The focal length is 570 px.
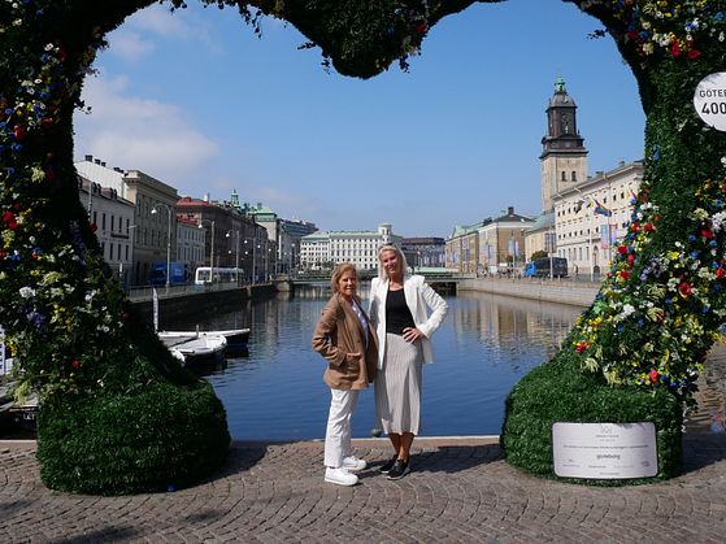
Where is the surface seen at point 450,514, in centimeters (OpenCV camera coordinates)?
(74, 206, 482)

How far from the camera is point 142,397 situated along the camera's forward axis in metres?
5.70

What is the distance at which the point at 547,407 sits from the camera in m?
5.76

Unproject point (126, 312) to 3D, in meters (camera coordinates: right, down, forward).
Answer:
(-2.54, 0.44, 6.25)

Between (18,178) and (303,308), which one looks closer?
(18,178)

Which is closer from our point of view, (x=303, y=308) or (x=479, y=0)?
(x=479, y=0)

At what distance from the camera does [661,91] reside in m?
6.07

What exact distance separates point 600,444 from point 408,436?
1.88m

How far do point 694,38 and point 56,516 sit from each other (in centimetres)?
767

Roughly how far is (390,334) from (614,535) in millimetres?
2633

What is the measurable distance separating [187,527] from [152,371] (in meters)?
1.84

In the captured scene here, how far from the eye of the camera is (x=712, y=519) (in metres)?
4.59

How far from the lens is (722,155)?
5.84m

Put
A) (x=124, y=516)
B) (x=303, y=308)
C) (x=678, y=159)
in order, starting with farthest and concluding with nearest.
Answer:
(x=303, y=308) → (x=678, y=159) → (x=124, y=516)

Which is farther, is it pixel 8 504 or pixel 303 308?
pixel 303 308

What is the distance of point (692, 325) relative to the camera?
5779 millimetres

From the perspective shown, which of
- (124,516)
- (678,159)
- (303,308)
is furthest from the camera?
(303,308)

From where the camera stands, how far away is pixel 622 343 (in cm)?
582

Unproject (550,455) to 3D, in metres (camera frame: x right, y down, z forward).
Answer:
(1.87, 1.83, 5.64)

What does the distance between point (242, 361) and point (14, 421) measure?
495 inches

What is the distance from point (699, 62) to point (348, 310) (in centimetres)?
453

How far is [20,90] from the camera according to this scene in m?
5.84

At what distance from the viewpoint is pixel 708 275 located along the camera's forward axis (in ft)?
18.9
